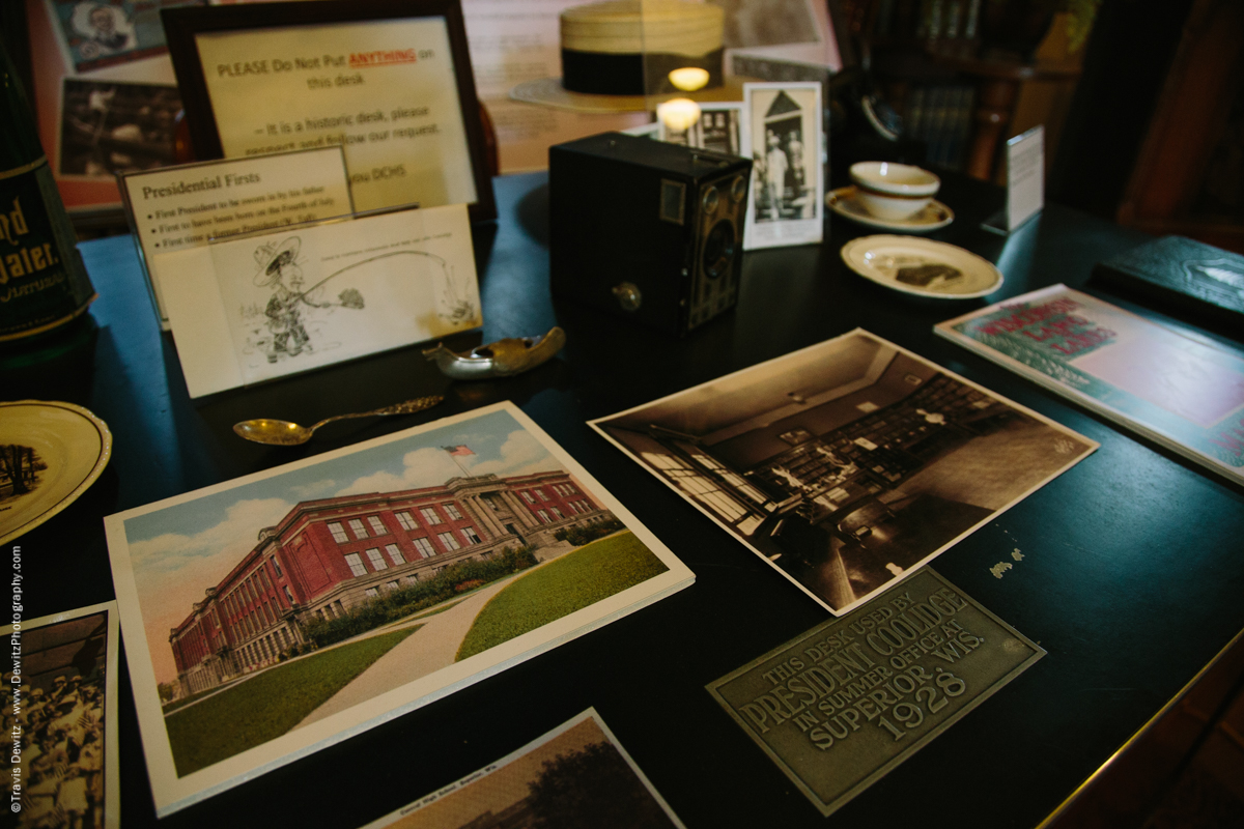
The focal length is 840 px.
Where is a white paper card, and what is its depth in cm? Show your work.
Position in the image: (318, 294)
Opposite edges: (174, 327), (473, 262)
Size in pixels = √((473 − 174)² + (327 − 262)²) = 306 px
Physical size ≈ 20.4 cm
Distance from the camera = focal length × physical size ÷ size in pixels = 840 × 20.4 ÷ 306 = 56.0 cm
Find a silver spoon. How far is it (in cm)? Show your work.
Position in the image: (306, 431)
Opposite edges: (242, 436), (443, 399)
Size in pixels = √((443 − 242)² + (436 − 399)²) = 204 px
Physical size ≈ 12.3 cm
Distance from the camera = focal length × physical size ÷ size in pixels = 840 × 12.3 ÷ 204 = 50.6 cm
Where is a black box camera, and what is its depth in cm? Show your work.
Position in the image: (646, 228)
Opposite edges: (548, 175), (738, 278)
Size in pixels = √((738 − 548)² + (278 − 175)²) = 216 px
Physical size ≈ 16.0 cm
Distance from the camera = focal length × physical size ÷ size in pixels = 840 × 16.0 ÷ 216 = 62.2 cm
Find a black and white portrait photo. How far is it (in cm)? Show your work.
Position in the image: (784, 163)
Opposite edges: (784, 83), (785, 244)
Size in pixels = √((785 − 784)² + (244 − 83)²) = 161 px
Physical size ≈ 14.7 cm
Distance from the camera = focal length × physical size ÷ size in pixels = 840 × 14.7 ÷ 161 = 76.7 cm
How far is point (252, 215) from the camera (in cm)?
58.2
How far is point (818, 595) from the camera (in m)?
0.421
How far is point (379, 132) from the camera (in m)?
0.683
